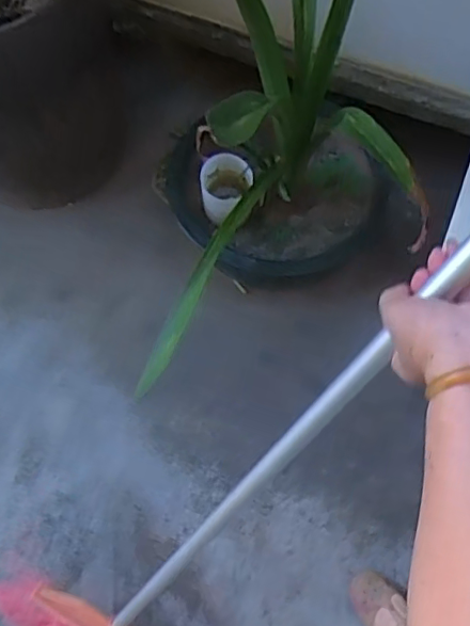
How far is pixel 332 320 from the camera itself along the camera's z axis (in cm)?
139.9

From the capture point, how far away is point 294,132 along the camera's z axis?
1.126 m

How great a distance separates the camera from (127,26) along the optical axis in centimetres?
153.7

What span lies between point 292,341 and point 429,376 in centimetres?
104.5

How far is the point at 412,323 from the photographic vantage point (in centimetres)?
37.9

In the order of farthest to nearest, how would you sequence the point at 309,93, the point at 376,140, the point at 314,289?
the point at 314,289 → the point at 309,93 → the point at 376,140

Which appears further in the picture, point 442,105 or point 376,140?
point 442,105

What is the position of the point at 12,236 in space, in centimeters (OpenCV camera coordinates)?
(-51.1, -16.4, 148.1)

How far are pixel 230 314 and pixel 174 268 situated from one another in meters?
0.159

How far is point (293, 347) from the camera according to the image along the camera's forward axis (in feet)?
4.584

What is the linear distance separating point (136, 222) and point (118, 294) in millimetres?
169

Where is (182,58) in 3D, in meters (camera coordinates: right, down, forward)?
(-0.119, -0.578, 1.556)

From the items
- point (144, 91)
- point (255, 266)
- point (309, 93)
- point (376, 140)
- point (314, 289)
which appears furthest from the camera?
point (144, 91)

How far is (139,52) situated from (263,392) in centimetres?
83.7

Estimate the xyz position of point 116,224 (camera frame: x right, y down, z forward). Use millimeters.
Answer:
(-263, -187, 1435)

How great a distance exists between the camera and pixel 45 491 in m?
1.234

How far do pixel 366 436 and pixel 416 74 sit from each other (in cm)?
79.9

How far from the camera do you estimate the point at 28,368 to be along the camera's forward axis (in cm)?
135.2

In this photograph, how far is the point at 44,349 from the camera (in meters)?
1.372

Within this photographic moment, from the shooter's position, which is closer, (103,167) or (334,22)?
(334,22)

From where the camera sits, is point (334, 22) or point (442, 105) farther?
point (442, 105)

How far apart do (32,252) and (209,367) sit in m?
0.487

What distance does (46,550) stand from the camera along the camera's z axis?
117.2 cm
